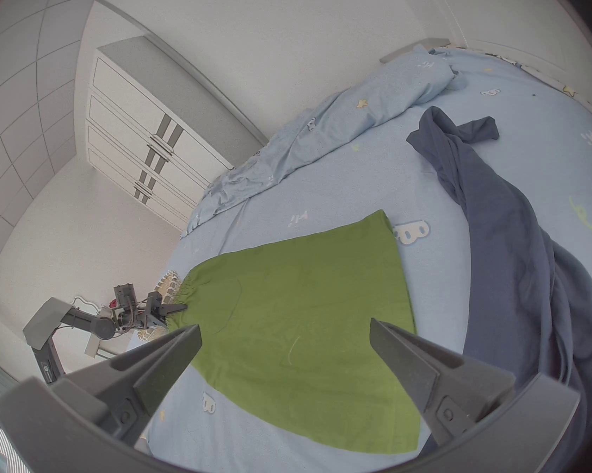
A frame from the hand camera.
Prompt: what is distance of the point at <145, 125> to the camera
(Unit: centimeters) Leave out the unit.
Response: 100

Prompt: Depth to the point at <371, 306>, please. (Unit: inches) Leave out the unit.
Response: 8

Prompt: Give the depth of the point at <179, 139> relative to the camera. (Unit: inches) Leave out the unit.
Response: 44

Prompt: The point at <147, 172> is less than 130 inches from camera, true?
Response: yes

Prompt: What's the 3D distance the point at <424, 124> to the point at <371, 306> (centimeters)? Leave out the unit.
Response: 26

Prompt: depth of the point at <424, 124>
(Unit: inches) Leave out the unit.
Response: 8

